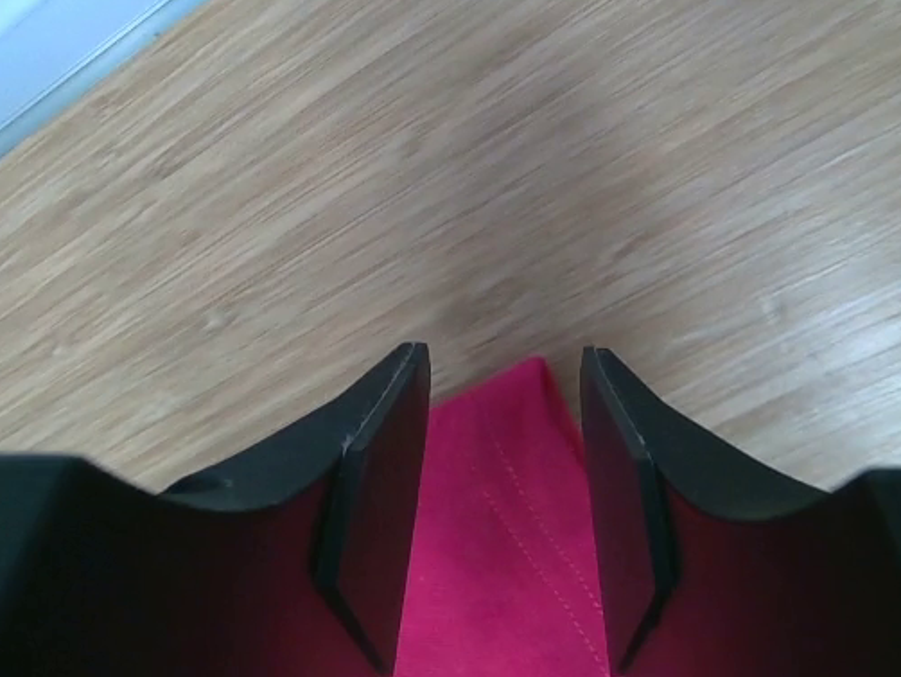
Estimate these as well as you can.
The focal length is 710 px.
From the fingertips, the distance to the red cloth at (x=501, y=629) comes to 0.067 meters.
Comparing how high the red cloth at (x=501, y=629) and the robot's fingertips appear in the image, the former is lower.
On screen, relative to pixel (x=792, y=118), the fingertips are lower.
